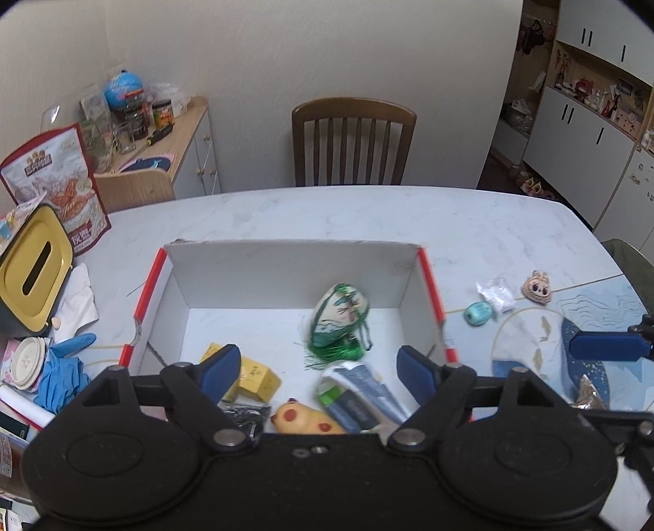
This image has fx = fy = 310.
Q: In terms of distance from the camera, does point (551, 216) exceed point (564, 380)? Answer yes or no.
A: Yes.
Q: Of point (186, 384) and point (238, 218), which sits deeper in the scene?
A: Point (238, 218).
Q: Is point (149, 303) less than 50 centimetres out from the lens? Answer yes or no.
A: Yes.
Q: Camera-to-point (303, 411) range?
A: 24 centimetres.
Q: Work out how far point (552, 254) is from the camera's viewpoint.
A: 48 centimetres.
